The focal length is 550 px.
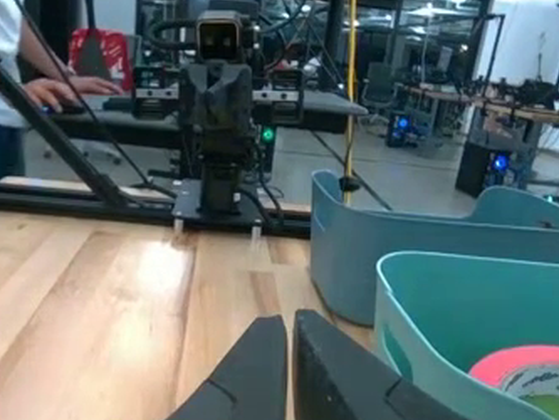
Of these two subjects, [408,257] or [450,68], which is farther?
[450,68]

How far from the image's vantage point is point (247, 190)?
2.581 feet

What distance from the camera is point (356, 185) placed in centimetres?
147.7

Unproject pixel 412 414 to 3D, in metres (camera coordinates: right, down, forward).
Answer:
(0.016, 0.024, 0.064)

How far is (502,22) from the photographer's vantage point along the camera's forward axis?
5876mm

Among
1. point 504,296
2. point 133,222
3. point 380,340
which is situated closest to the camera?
point 380,340

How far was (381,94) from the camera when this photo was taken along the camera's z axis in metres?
6.307

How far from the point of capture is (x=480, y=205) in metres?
0.702

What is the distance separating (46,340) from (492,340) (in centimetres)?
35.6

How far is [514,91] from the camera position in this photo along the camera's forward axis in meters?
5.633

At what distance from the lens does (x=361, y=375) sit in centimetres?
7.5

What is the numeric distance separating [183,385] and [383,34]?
6.223m

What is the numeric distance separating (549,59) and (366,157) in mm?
2064

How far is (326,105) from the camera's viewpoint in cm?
129.4

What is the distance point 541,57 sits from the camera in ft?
19.129

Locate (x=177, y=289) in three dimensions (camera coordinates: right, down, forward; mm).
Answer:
(-108, 84, 561)

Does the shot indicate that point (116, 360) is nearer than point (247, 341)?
No

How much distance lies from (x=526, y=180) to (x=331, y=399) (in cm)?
549.3

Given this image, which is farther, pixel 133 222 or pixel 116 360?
pixel 133 222

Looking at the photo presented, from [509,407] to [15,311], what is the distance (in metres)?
0.409

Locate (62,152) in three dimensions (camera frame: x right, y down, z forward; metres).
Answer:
(-0.288, -0.076, 0.706)

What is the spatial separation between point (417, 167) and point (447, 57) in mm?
1228

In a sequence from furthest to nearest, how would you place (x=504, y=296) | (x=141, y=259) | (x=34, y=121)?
(x=34, y=121) > (x=141, y=259) > (x=504, y=296)
